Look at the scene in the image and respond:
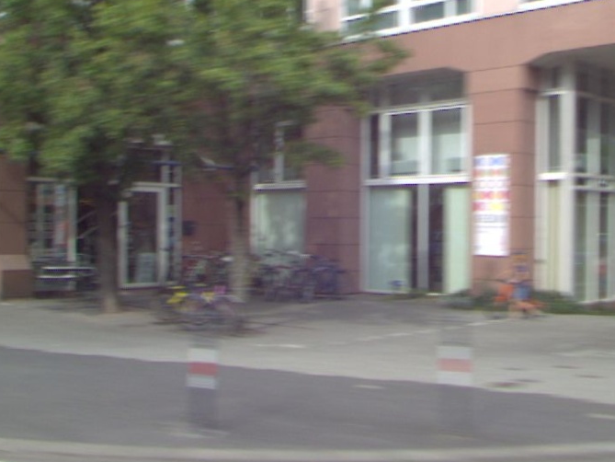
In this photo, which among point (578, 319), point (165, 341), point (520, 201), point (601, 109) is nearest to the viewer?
point (165, 341)

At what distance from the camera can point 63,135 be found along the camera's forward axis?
15.2 metres

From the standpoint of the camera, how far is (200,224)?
2419 cm

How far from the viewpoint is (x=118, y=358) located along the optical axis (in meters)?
11.7

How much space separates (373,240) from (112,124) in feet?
29.4

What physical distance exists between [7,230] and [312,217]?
706 cm

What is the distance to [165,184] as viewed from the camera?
23377 millimetres

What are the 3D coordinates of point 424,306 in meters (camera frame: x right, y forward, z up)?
(2.49, 19.01, -1.53)

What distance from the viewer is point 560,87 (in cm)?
1878

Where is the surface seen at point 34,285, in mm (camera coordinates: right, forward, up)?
(-6015, 20240, -1168)

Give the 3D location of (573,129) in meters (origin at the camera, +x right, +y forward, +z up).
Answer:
(5.45, 18.25, 2.00)

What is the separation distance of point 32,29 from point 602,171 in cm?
1235

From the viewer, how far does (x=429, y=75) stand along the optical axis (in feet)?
67.6

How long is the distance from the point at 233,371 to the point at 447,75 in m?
11.9

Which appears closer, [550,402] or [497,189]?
[550,402]

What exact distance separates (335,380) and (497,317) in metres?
7.65

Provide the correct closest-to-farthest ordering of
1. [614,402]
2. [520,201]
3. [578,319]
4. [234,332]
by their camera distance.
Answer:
1. [614,402]
2. [234,332]
3. [578,319]
4. [520,201]

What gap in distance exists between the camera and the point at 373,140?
23098 millimetres

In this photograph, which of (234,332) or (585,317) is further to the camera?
(585,317)

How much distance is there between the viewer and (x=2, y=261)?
19.9 meters

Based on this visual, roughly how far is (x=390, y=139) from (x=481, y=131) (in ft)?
11.6

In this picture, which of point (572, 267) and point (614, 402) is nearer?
point (614, 402)

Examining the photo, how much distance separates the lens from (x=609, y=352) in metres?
12.2
